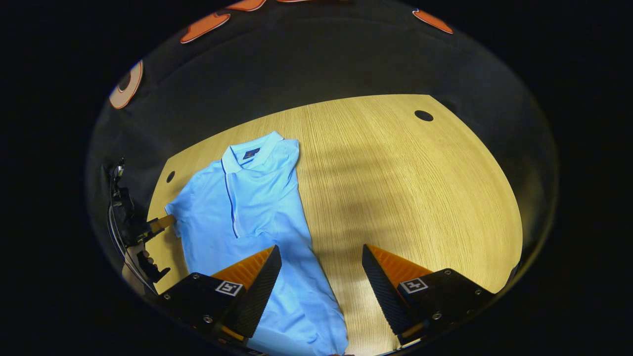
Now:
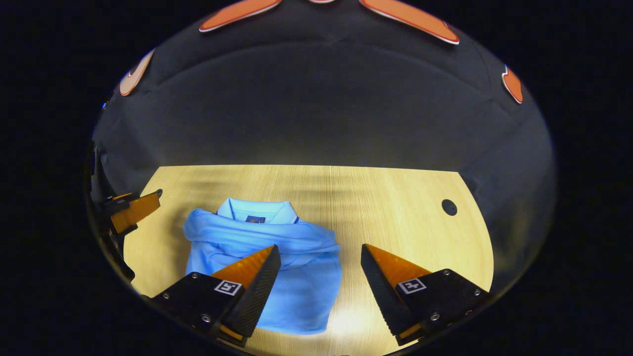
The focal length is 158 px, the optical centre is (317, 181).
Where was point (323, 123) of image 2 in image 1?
[288, 72]
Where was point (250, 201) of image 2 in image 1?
[247, 142]
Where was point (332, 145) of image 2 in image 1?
[302, 87]
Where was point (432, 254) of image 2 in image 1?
[419, 150]
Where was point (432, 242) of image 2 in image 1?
[415, 141]
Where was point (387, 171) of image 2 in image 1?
[358, 100]
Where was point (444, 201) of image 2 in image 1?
[417, 112]
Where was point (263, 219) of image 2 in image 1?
[258, 149]
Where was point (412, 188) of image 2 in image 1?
[384, 107]
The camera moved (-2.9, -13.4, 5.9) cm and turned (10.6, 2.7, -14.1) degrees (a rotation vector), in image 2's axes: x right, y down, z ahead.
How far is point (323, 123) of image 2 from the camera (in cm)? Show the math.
Match in image 1: (288, 72)
Lens distortion: too large to triangulate
Depth ~ 30.3 cm
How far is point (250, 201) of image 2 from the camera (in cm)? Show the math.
Match in image 1: (247, 142)
Lens distortion: too large to triangulate
Depth ~ 32.9 cm
